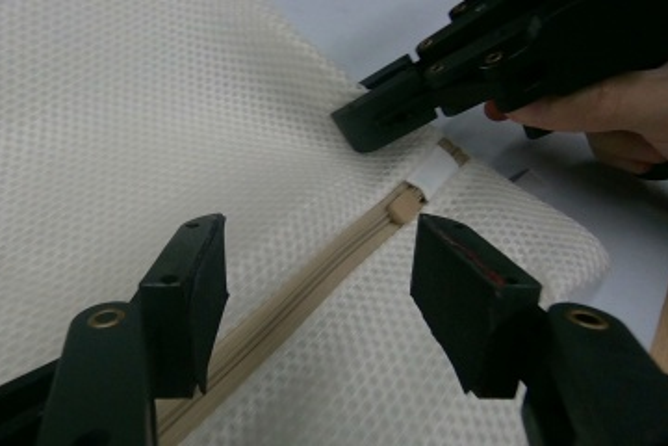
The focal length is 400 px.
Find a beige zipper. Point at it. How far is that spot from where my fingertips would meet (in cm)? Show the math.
Where the fingertips would meet: at (318, 246), depth: about 11.2 cm
Beige zipper: at (256, 339), depth: about 14.3 cm
Ahead = object depth - fingertip depth = 14.3 - 11.2 = 3.1 cm
Right of the fingertips: about -1.9 cm
Down from the fingertips: about 3.5 cm
Total distance = sqrt(ahead^2 + right^2 + down^2) = sqrt(3.1^2 + (-1.9)^2 + 3.5^2) = 5.0 cm
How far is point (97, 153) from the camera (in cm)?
17.8
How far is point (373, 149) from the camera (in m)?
0.184
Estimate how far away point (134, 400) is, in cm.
5.3
